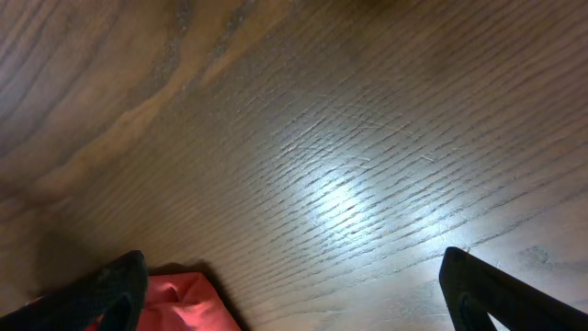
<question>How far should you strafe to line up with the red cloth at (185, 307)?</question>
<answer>Left by 80 millimeters.</answer>
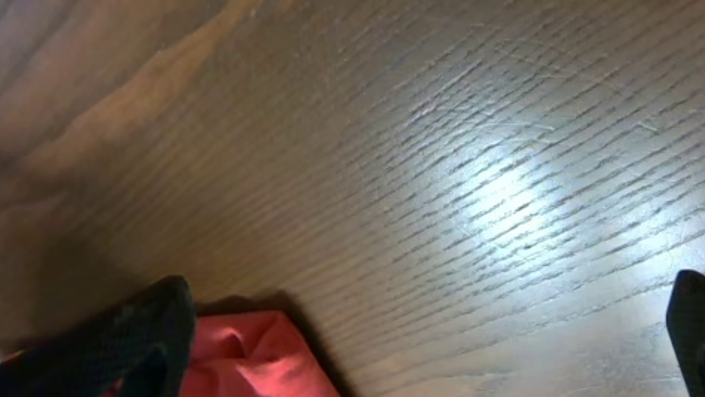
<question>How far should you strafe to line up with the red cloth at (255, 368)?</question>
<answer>Left by 77 millimeters.</answer>
